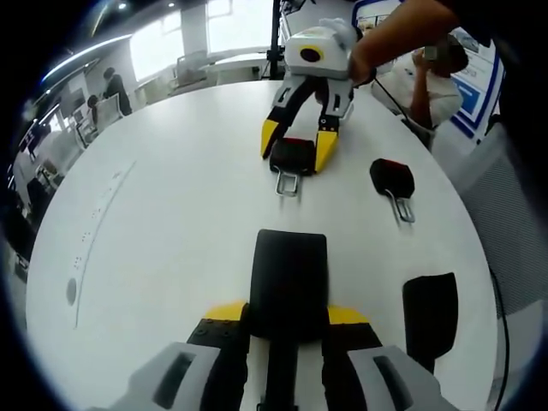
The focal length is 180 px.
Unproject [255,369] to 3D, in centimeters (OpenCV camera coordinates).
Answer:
(-2.0, 10.9, 10.0)

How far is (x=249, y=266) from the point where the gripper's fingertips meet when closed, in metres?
0.05

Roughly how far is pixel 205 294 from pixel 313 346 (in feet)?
0.31

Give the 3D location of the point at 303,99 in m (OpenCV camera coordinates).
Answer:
(0.029, -0.169, 0.213)

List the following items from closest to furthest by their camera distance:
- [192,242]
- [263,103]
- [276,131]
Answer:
[192,242], [276,131], [263,103]

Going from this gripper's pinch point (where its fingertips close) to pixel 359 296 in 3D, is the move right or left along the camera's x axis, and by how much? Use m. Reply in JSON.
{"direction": "right", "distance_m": 0.060}

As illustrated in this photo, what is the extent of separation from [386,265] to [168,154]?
33.6cm

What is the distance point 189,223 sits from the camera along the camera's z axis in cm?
16.9

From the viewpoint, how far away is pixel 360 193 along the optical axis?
19.6cm

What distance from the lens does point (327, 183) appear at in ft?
0.67

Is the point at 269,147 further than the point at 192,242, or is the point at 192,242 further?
the point at 269,147

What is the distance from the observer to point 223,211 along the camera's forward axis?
17.9cm

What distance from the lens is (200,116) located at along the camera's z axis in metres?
0.33

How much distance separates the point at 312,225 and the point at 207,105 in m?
0.41

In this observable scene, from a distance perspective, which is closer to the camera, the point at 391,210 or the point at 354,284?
the point at 354,284

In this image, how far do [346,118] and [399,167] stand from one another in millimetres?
88

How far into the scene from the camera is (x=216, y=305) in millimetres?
128

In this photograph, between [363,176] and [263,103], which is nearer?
[363,176]

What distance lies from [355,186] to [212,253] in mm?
172

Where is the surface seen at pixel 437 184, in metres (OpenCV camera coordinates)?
(0.259, -0.061, 0.218)

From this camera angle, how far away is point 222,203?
0.18m

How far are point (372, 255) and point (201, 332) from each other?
150mm

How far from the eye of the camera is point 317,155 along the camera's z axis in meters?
0.19

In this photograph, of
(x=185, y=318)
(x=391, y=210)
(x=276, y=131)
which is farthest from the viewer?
(x=276, y=131)

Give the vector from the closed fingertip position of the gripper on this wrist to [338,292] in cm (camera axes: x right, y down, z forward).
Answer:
(4.2, 0.0, 2.0)

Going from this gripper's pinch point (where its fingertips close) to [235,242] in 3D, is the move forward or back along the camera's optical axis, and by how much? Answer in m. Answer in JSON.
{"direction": "forward", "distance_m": 0.044}

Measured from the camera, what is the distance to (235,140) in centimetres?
25.3
